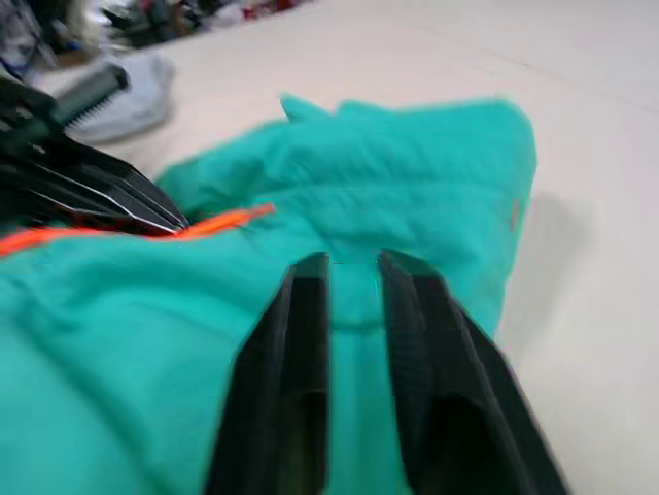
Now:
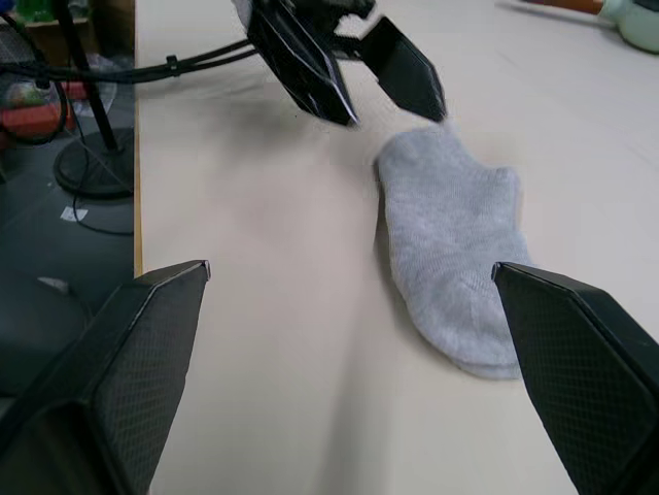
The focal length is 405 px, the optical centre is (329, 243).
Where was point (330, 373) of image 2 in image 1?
out of view
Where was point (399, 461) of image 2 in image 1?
out of view
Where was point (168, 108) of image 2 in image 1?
out of view
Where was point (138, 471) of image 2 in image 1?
on the gripper
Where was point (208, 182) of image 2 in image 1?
out of view
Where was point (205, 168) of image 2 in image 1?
out of view
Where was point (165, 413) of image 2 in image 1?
on the gripper
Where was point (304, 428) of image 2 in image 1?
out of view
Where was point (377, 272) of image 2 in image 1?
out of view
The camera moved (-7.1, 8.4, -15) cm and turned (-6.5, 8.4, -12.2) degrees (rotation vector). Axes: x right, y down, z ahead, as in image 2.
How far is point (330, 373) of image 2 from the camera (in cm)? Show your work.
In image 1: out of view, so can't triangulate
Estimated depth ~ 17.8 cm
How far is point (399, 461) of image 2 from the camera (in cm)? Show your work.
In image 1: out of view, so can't triangulate
Estimated depth ~ 15.5 cm
